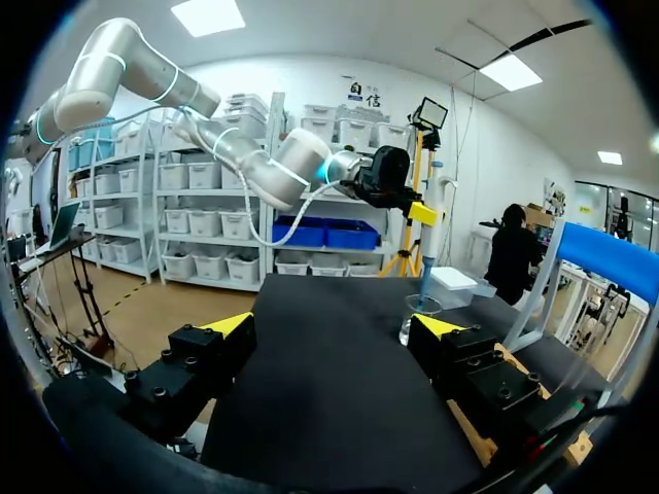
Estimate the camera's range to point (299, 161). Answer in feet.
1.3 feet.
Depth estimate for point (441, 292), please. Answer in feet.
Looks like 1.6 feet.
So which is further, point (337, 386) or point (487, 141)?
Point (487, 141) is further away.
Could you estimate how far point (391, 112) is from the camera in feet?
It's 6.7 feet away.
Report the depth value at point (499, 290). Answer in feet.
Roughly 4.1 feet from the viewpoint.
